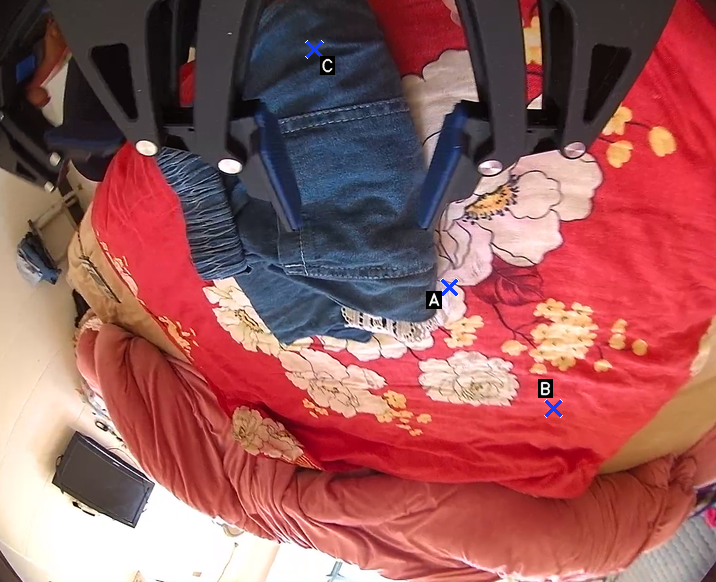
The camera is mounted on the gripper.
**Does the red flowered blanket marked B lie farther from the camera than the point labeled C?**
Yes.

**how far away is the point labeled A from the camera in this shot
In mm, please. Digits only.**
208

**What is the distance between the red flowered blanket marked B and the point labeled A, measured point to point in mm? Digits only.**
221

